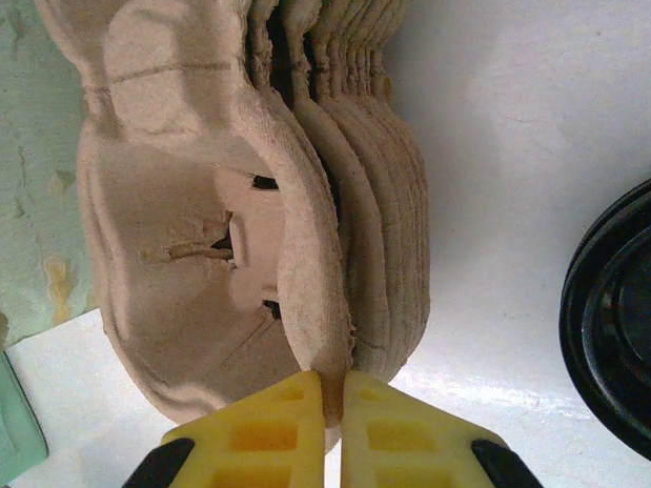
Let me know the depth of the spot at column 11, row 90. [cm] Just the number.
15
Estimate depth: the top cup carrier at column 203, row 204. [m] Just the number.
0.15
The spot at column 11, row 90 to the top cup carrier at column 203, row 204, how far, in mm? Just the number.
82
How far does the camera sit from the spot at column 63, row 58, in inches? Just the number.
6
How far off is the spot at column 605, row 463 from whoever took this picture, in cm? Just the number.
16
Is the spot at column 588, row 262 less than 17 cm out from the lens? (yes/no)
yes
